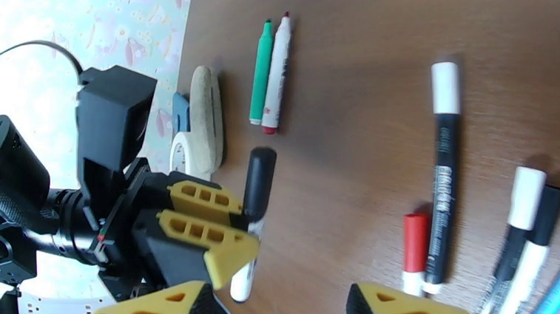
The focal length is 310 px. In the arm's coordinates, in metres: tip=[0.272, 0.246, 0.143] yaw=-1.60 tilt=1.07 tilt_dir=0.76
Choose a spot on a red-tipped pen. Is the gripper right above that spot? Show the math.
Red-tipped pen: at (277, 72)
Going straight down, the gripper lands at: (451, 237)
Error right in the image ≈ -0.167 m
Error up in the image ≈ 0.154 m
Image right, in the arm's axes = (cos(yaw), sin(yaw)) = (cos(-1.60), sin(-1.60)) = (-0.029, -1.000)
Image up, in the arm's axes = (-sin(yaw), cos(yaw)) = (1.000, -0.029)
Move = error right × image right + error up × image up = -0.167 × (-0.029, -1.000) + 0.154 × (1.000, -0.029) = (0.159, 0.163) m
New position = tip + move = (0.272, 0.246) + (0.159, 0.163) = (0.431, 0.409) m
Length of the move = √(0.159² + 0.163²) = 0.228 m
Lined up (within 0.02 m)? 0.228 ≥ 0.02, so no
